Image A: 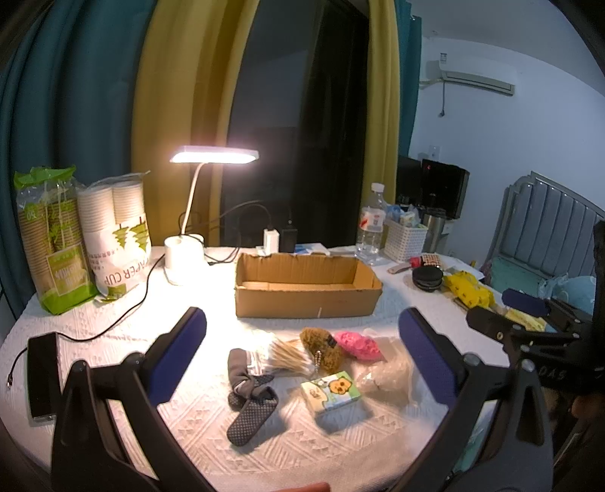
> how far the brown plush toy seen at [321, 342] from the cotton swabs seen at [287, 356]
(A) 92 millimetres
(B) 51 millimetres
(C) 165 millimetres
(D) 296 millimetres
(B) 51 millimetres
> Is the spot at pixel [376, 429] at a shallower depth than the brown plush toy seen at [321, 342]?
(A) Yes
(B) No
(A) Yes
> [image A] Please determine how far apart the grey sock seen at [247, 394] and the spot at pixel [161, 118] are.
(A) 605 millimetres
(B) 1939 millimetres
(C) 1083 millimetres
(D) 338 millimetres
(A) 605 millimetres
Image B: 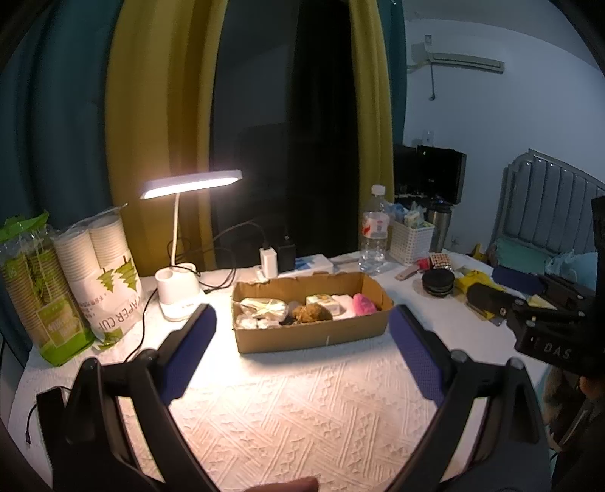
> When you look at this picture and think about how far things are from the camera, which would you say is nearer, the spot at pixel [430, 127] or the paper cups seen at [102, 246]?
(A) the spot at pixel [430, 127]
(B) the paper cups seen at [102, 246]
(B) the paper cups seen at [102, 246]
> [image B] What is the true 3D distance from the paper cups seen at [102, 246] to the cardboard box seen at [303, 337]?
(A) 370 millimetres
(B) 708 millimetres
(A) 370 millimetres
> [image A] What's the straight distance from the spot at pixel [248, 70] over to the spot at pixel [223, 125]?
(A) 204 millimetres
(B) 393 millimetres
(B) 393 millimetres
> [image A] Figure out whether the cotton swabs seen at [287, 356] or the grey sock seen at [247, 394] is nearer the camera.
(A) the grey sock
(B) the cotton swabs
(A) the grey sock
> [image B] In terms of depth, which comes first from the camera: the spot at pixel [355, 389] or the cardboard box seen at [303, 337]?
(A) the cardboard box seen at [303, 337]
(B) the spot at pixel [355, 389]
(B) the spot at pixel [355, 389]
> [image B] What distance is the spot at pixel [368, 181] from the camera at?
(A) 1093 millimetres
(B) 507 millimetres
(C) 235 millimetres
(A) 1093 millimetres
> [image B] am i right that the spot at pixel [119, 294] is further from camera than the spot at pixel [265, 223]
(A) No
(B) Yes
(A) No
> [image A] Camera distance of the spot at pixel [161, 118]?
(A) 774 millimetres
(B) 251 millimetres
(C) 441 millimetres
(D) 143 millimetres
(C) 441 millimetres
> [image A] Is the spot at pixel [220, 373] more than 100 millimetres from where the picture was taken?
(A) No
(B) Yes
(B) Yes
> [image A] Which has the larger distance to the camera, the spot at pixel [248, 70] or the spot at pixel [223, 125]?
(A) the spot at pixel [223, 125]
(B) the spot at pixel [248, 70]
(B) the spot at pixel [248, 70]
